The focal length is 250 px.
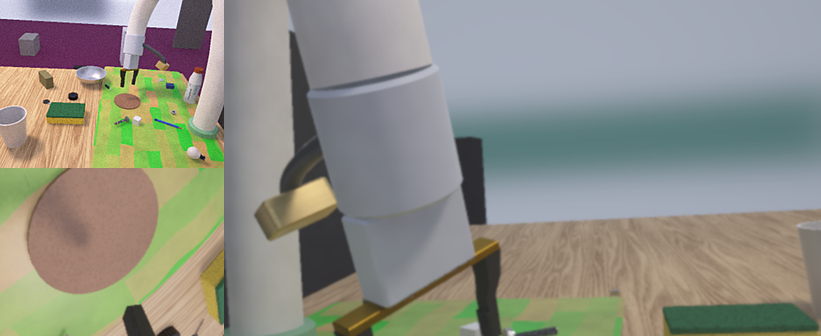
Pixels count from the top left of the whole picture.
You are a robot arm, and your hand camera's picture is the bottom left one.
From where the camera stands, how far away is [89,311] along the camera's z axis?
203 millimetres

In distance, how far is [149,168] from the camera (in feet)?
0.55

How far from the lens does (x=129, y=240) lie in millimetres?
181

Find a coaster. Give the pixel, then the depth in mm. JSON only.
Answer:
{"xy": [92, 224], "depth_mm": 157}

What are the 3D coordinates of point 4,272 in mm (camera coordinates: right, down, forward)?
(-65, 14, 144)

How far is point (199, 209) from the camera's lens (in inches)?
8.67

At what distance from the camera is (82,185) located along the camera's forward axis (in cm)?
14.0

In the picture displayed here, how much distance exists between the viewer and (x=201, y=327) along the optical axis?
373 millimetres

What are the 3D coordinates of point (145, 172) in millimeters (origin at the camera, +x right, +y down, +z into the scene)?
(25, -53, 166)

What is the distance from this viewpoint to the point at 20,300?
16.1cm

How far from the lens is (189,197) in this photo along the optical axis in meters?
0.20
